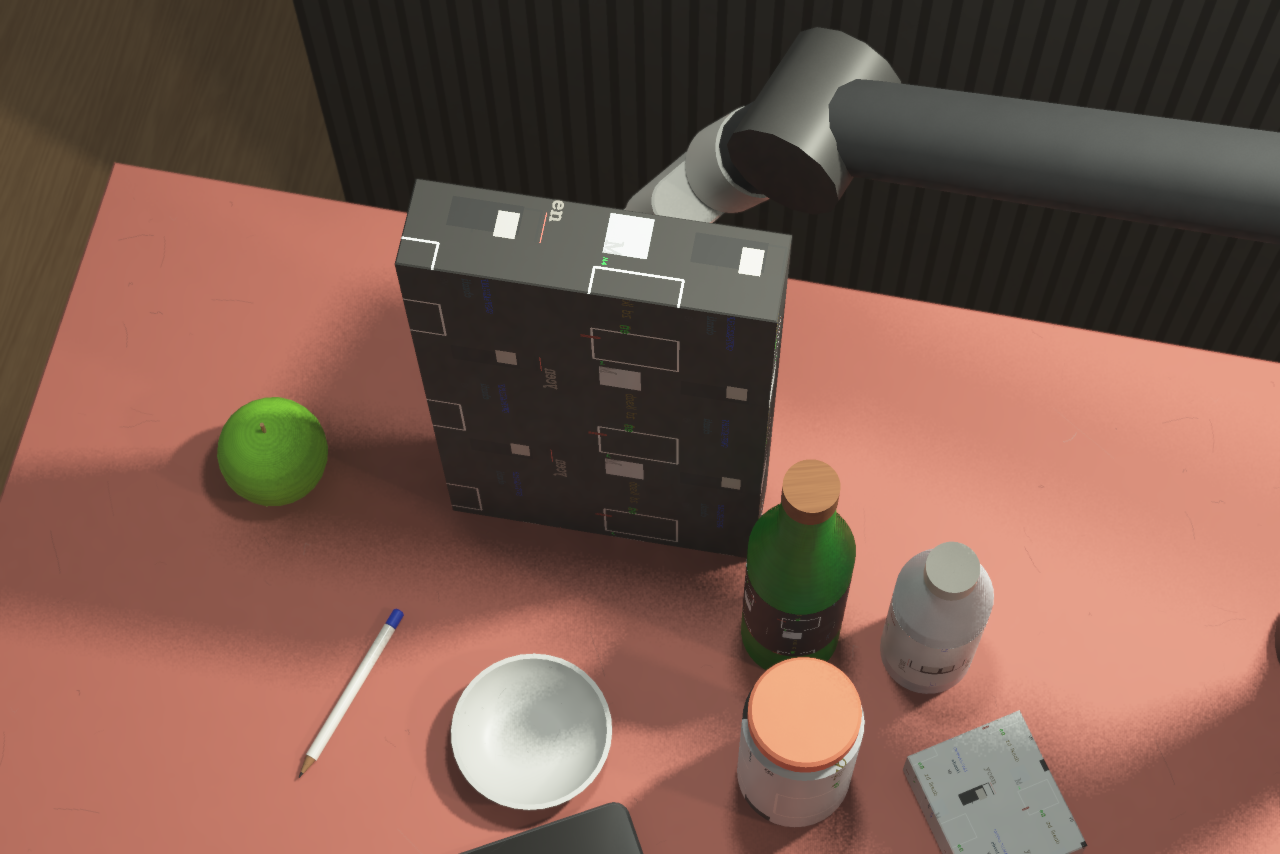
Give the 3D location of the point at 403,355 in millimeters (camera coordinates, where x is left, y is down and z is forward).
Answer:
(152, -46, 1463)

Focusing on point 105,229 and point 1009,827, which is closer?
point 1009,827

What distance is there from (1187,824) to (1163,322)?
2.881 feet

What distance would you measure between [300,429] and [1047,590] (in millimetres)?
467

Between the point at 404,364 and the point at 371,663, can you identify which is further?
the point at 404,364

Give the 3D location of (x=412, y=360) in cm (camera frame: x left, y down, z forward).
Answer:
(14.6, -4.3, 146.1)

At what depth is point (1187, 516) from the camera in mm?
1411

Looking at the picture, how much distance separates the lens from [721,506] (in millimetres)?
1332

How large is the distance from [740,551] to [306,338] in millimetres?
317

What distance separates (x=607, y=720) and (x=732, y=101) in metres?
0.748

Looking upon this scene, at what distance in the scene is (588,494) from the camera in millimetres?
1353

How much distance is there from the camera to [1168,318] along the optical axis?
2.119 m

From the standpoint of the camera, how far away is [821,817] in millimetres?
1322

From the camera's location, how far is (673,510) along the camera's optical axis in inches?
53.22

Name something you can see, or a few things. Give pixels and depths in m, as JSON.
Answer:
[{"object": "bottle", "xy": [936, 618], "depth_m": 1.266}]

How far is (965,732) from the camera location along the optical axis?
4.353ft

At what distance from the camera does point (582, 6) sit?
6.046 ft

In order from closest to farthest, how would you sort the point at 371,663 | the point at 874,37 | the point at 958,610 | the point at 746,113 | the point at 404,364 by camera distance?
the point at 746,113 → the point at 958,610 → the point at 371,663 → the point at 404,364 → the point at 874,37
